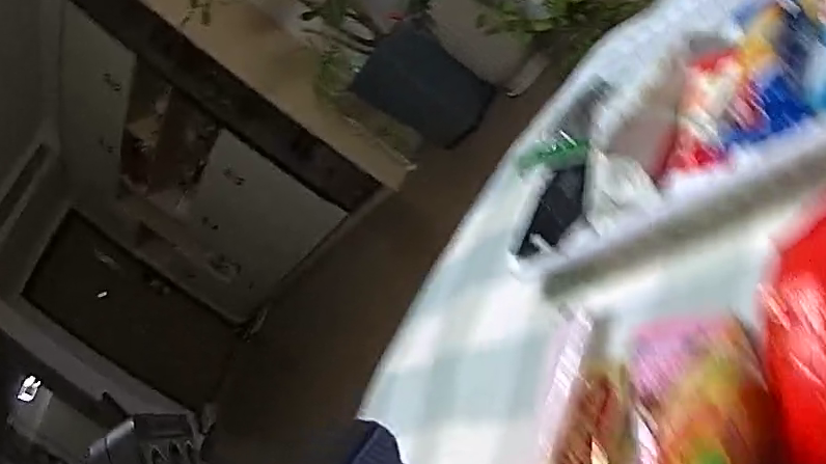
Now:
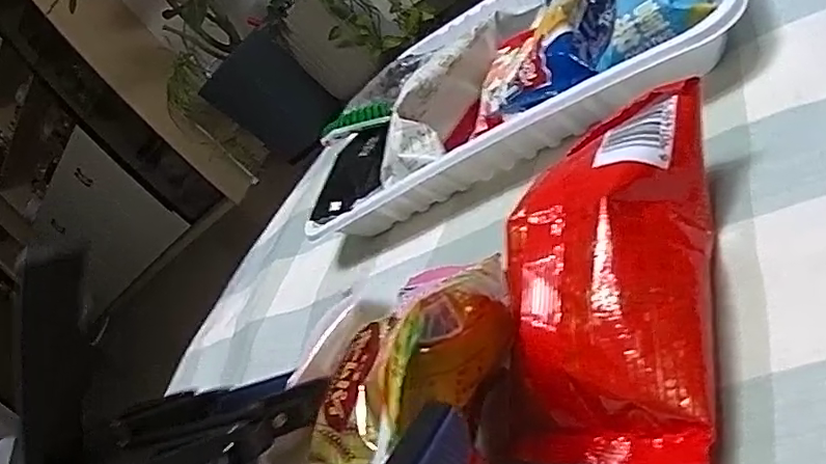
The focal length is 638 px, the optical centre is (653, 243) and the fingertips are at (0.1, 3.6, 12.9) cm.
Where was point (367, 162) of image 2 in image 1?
[569, 197]
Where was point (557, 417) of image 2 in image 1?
out of view
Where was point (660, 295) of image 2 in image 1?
out of view
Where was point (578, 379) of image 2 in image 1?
out of view
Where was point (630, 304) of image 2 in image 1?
out of view
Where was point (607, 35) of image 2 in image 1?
[808, 59]
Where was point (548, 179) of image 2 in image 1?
[793, 248]
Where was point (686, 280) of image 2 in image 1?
out of view
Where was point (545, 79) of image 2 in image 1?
[761, 120]
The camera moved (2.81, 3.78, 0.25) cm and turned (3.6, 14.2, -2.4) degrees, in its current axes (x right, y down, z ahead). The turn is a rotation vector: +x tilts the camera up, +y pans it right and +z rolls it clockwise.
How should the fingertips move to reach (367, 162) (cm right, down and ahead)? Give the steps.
Same point in image 1: (569, 197)
Lens distortion: too large to triangulate
Depth ≈ 32.5 cm
Right of the camera ≈ -15.8 cm
Down from the camera ≈ -4.5 cm
From the fingertips = (right, down, depth) − fingertips = (-15.8, -4.5, 32.5) − (0.1, 3.6, 12.9) = (-15.9, -8.1, 19.6) cm
Between the fingers? no
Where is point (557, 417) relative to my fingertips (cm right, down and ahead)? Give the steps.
Same point in image 1: out of view, so can't triangulate
Depth ≈ 17.1 cm
Right of the camera ≈ -2.7 cm
Down from the camera ≈ 4.8 cm
From the fingertips = (right, down, depth) − fingertips = (-2.7, 4.8, 17.1) − (0.1, 3.6, 12.9) = (-2.8, 1.2, 4.2) cm
Between the fingers? no
